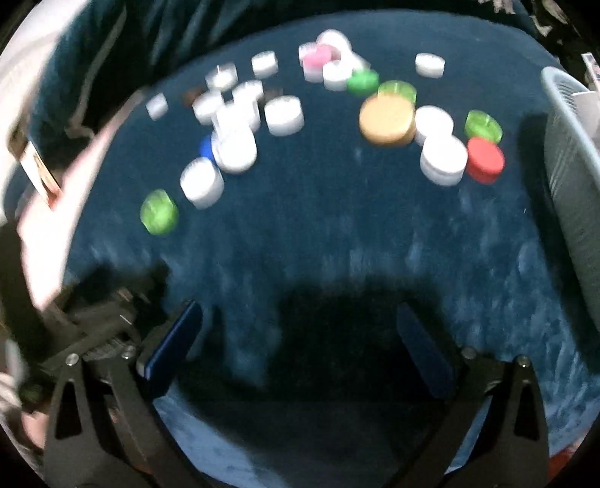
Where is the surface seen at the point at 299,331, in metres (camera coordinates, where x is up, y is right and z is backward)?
(-0.045, 0.000, -0.112)

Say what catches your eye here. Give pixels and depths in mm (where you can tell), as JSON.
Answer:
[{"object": "gold cap", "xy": [388, 119], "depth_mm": 128}, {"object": "basket", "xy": [572, 188]}]

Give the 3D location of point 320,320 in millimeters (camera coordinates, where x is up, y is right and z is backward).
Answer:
(-38, 10, -112)

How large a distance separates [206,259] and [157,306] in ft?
0.18

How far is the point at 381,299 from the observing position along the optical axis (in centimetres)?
10.8

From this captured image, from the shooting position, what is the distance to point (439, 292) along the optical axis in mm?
100

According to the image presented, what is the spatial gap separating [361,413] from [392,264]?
7.7 cm

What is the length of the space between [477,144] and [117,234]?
30.8 cm

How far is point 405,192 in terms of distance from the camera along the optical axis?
0.12 metres

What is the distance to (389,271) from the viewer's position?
0.11m

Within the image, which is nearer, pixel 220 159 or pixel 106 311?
pixel 106 311

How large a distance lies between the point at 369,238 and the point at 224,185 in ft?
0.35

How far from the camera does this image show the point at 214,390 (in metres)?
0.11

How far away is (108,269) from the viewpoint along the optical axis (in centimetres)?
16.7

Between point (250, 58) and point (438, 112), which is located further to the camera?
point (250, 58)

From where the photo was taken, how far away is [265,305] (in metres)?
0.12

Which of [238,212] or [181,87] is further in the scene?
[181,87]

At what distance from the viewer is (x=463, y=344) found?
8.5 cm
